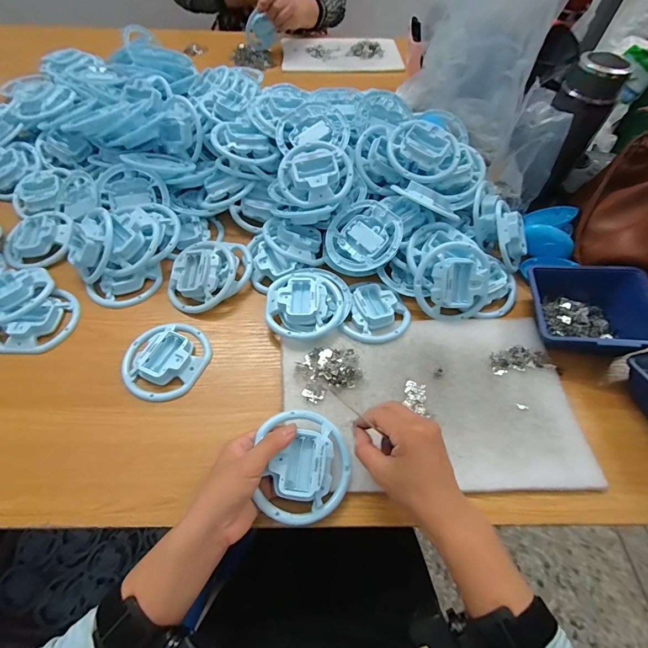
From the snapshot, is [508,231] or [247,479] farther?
[508,231]

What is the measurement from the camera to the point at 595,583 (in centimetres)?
89.4

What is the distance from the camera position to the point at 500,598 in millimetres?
257

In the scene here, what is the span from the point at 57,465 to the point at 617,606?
1234mm

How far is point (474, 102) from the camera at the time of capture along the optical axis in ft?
1.924

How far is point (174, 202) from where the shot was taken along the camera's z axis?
56.3cm

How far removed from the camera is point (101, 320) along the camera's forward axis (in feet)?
1.566

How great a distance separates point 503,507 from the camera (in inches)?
14.59

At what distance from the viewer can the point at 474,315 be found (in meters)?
0.492

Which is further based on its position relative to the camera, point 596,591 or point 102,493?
point 596,591

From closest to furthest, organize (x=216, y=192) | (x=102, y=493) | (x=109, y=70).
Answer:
(x=102, y=493) < (x=216, y=192) < (x=109, y=70)

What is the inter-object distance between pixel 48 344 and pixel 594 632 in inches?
48.89

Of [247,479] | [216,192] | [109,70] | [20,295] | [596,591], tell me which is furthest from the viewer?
[596,591]

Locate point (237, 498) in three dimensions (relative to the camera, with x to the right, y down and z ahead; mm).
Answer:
(-74, 148, 308)

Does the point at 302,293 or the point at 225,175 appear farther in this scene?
the point at 225,175

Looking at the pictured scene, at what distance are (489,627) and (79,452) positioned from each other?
40.9 cm

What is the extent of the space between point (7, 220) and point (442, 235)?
2.250ft

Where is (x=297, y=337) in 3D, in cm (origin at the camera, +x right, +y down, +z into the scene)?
(-3.3, 1.7, 44.7)

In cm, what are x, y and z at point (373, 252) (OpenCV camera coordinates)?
(6.7, -9.6, 48.7)

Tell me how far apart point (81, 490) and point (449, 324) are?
46.2cm

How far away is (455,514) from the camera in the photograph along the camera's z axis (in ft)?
0.946

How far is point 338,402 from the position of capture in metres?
0.417

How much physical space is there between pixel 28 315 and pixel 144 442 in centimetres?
22.7
